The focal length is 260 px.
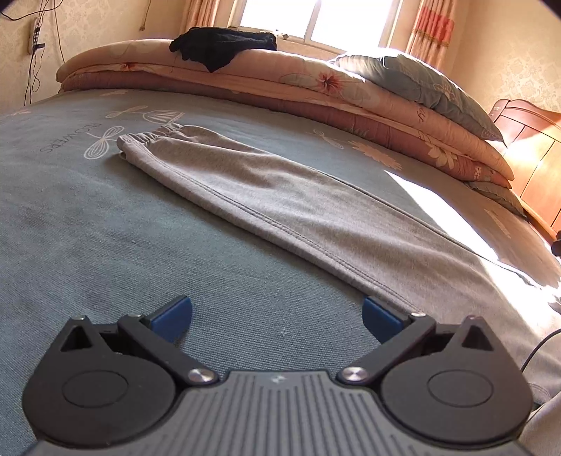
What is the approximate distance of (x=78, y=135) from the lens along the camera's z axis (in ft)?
1.036

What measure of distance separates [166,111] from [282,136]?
0.263 metres

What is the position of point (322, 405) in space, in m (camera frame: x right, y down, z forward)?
(0.010, 0.038, 0.050)

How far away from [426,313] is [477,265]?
201 mm

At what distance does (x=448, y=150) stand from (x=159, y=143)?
94.6 centimetres

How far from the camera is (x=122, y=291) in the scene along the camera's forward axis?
147 mm

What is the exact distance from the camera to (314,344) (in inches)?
6.09

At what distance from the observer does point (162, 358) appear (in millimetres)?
66

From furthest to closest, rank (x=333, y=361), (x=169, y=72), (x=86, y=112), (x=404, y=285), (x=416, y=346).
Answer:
(x=169, y=72), (x=86, y=112), (x=404, y=285), (x=333, y=361), (x=416, y=346)

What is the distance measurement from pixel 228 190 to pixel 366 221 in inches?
6.44

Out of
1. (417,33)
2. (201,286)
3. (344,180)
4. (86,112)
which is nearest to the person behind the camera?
(201,286)

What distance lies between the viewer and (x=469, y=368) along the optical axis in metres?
0.052

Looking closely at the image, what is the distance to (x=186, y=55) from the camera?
0.598m

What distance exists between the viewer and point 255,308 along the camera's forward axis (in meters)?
0.167

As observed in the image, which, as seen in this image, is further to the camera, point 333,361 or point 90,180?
point 90,180

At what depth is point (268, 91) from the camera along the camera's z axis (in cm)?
70.6

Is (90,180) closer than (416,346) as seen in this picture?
No

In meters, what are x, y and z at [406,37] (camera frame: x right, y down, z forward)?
(1.172, -1.810, 1.642)

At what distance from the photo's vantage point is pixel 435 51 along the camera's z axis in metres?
1.552

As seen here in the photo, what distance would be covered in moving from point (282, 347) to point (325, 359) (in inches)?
1.12

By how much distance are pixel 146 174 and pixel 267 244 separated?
0.546ft

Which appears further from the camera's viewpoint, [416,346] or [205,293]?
[205,293]

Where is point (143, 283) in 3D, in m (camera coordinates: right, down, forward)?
(-0.089, 0.032, 0.157)
